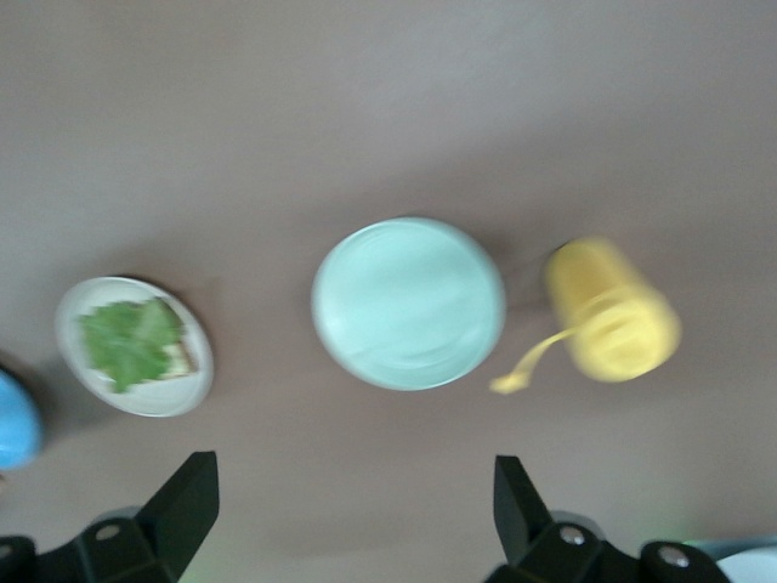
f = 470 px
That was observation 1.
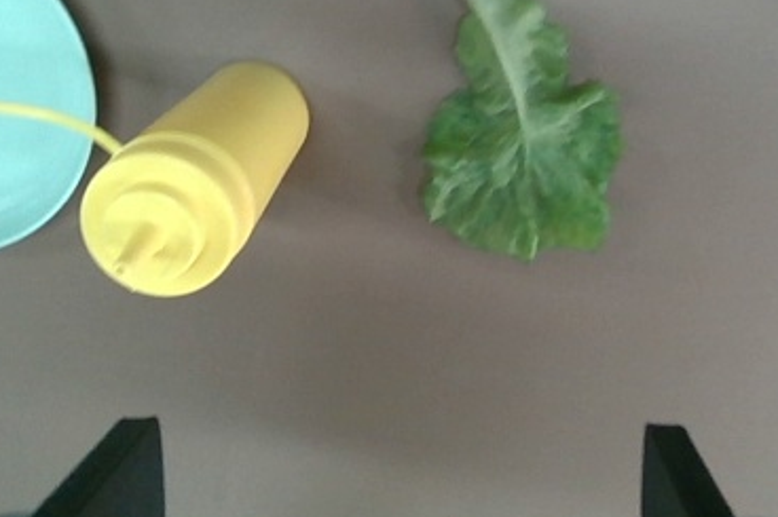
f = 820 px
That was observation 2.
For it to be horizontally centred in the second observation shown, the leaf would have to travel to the left.
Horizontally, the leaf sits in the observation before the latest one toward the left.
